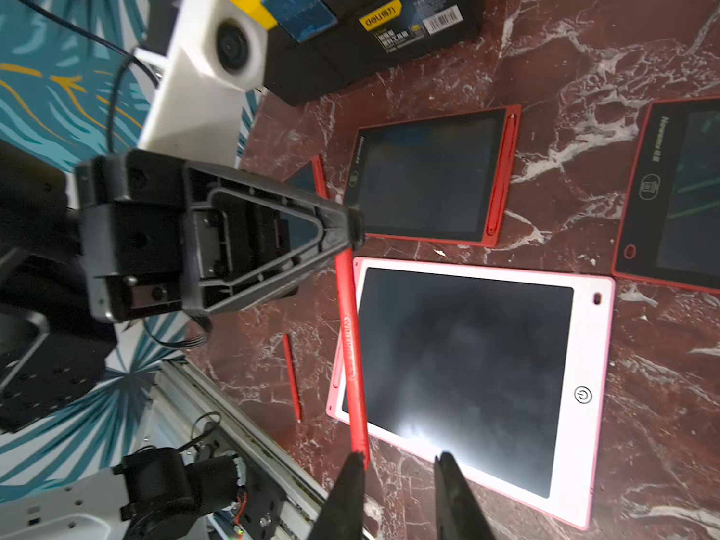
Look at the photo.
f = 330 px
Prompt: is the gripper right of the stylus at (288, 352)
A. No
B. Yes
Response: B.

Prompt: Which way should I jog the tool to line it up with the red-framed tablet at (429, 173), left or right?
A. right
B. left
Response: A.

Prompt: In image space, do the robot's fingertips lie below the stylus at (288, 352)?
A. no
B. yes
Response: B.

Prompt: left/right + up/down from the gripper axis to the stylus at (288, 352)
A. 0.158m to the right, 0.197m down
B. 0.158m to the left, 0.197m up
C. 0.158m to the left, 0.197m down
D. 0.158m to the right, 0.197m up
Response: C.

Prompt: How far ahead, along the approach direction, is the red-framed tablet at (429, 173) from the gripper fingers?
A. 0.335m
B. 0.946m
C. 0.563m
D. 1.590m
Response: A.

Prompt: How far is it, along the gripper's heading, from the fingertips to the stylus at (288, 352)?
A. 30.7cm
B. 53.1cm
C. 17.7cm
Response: A.

